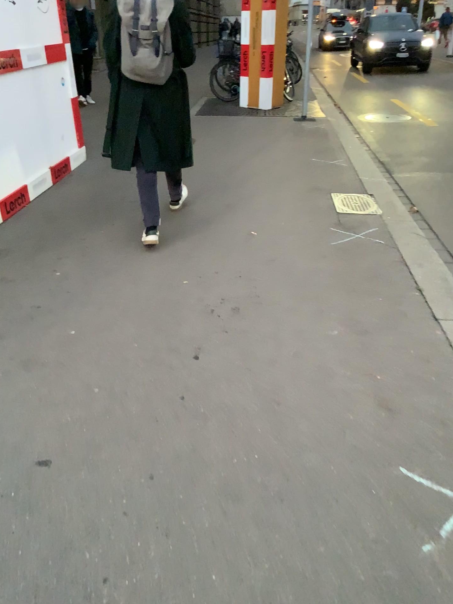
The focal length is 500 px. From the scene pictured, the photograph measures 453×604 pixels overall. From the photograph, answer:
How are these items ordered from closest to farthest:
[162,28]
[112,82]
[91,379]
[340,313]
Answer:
[91,379]
[340,313]
[162,28]
[112,82]

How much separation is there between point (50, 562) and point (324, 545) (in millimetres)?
783

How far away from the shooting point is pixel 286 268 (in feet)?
10.4

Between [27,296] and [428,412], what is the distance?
7.05 feet

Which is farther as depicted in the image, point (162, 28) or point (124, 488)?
point (162, 28)

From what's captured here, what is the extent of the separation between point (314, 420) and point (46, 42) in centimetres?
423

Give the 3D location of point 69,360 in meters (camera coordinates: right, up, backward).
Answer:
(-0.71, -0.27, -2.28)

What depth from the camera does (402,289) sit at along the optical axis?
2.95 metres

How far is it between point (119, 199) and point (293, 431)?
10.1 ft

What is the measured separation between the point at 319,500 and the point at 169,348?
103 cm

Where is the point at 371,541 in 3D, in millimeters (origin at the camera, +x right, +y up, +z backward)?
(429, -708, -1502)

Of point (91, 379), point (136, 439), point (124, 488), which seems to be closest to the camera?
point (124, 488)

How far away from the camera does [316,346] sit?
94.6 inches

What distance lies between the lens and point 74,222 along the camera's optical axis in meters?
3.87

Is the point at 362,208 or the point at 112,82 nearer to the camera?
the point at 112,82

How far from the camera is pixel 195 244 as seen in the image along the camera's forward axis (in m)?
3.50

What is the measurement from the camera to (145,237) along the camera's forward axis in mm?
3315

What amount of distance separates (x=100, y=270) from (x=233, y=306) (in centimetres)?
94

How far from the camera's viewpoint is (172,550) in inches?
57.7

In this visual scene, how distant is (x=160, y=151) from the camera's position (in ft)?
10.8

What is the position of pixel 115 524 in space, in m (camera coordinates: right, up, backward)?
(-0.34, -0.67, -1.54)

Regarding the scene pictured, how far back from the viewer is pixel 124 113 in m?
3.16

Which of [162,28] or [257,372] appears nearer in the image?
[257,372]
